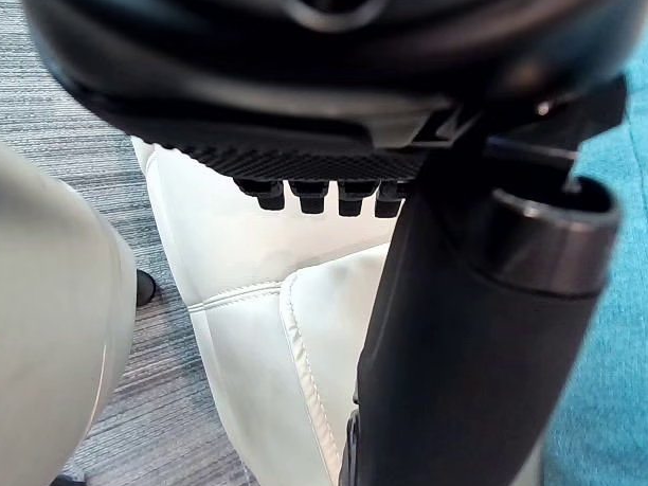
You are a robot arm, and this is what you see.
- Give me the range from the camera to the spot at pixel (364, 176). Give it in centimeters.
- That's 6.7 cm.
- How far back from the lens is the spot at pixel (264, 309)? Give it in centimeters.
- 23.1 cm.
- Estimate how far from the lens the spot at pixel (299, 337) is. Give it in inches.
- 8.2 in.
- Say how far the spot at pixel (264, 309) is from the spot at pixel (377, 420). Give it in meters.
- Around 0.179 m.
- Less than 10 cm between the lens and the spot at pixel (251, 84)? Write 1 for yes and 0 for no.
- 1
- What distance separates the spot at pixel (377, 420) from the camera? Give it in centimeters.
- 6.1 cm or so.
